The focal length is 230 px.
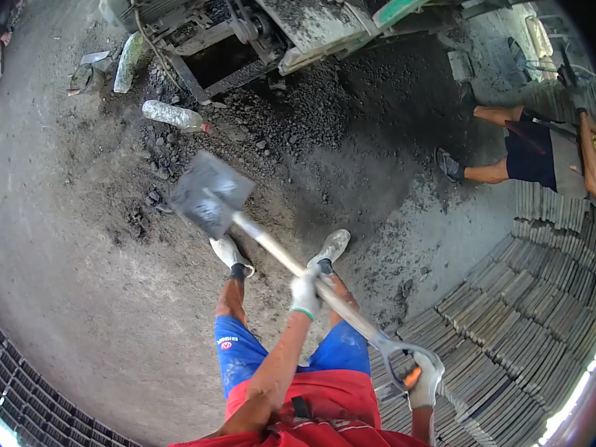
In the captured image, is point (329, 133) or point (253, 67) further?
point (329, 133)

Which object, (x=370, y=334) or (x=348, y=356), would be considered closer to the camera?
(x=370, y=334)

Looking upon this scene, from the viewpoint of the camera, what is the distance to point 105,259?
0.838m

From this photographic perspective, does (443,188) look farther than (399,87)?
Yes

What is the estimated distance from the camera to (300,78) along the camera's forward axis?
2.883 ft

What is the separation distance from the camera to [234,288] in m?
0.725

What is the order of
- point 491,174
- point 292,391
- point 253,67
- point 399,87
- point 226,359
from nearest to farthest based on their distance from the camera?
point 292,391 < point 226,359 < point 253,67 < point 491,174 < point 399,87

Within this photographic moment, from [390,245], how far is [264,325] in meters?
0.813

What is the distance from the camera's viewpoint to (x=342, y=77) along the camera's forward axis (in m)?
0.880

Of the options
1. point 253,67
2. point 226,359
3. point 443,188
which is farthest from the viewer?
point 443,188

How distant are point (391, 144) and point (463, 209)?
728 mm

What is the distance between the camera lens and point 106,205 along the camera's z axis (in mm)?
802

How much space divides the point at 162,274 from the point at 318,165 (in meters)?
0.902

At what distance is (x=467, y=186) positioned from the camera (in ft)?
4.035

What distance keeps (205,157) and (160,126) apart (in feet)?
1.010

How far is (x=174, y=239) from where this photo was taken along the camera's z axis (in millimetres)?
932

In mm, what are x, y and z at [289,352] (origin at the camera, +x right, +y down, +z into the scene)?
(-14, 258, 409)

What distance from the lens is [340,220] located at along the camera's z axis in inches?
42.27

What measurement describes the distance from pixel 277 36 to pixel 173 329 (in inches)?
57.72

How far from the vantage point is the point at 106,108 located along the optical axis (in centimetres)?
67.4

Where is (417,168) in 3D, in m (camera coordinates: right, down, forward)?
(0.655, -0.300, 1.101)

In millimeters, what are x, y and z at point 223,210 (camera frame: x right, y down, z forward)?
(-249, -43, 736)

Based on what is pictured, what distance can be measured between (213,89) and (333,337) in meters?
0.910
